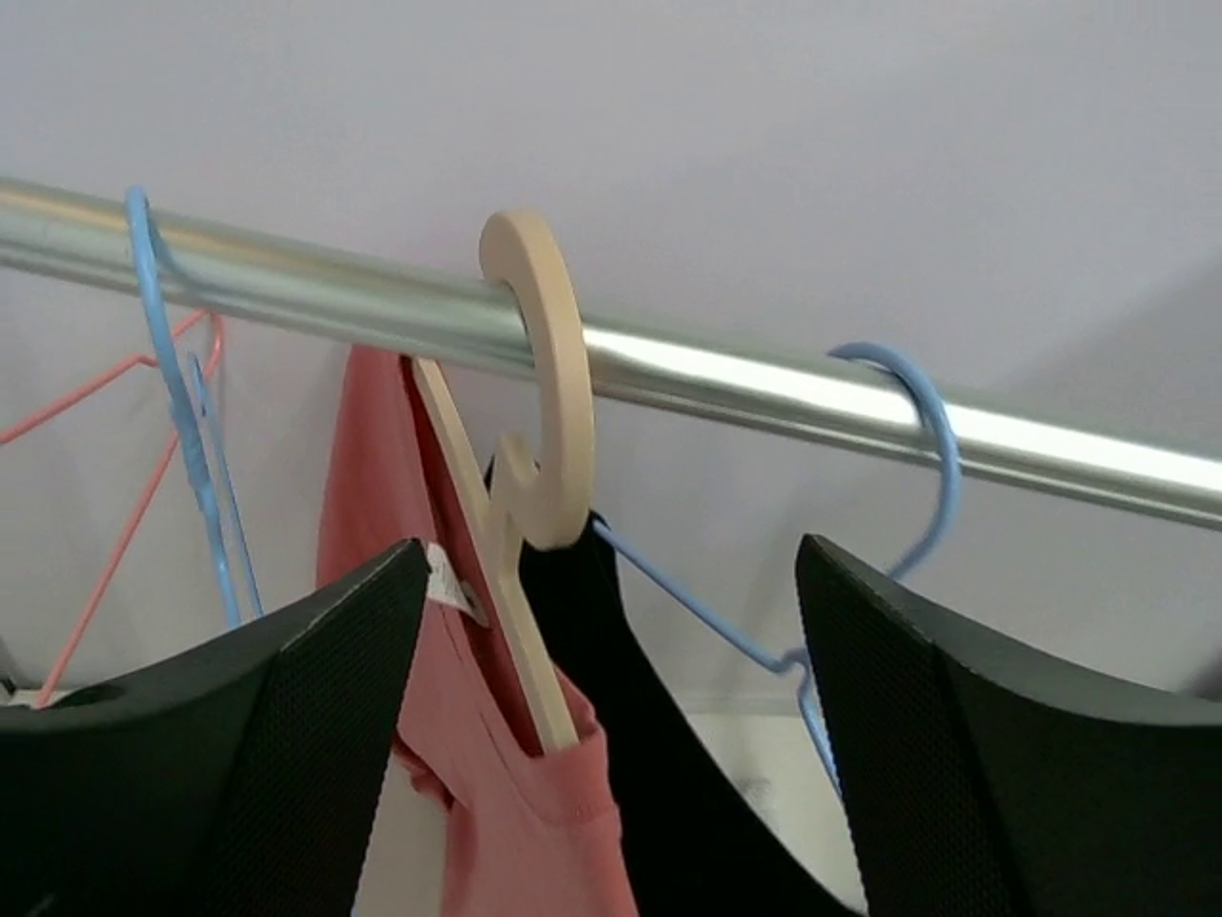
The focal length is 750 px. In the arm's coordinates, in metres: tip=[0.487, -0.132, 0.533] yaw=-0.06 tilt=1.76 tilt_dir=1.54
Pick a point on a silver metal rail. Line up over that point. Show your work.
Silver metal rail: pixel (764, 392)
Where the gripper would land: (563, 759)
Error right in the image: about 0.029 m
Error up in the image: about 0.029 m
Image right, in the arm's axes = (cos(yaw), sin(yaw)) = (cos(-0.06), sin(-0.06)) = (0.998, -0.060)
Image up, in the arm's axes = (-sin(yaw), cos(yaw)) = (0.060, 0.998)
Move = error right * image right + error up * image up = 0.029 * (0.998, -0.060) + 0.029 * (0.060, 0.998) = (0.031, 0.027) m
Goal = tip + move = (0.487, -0.132) + (0.031, 0.027) = (0.518, -0.105) m
Length of the move = sqrt(0.031^2 + 0.027^2) = 0.041 m
Already lined up (within 0.02 m)? 0.041 >= 0.02, so no
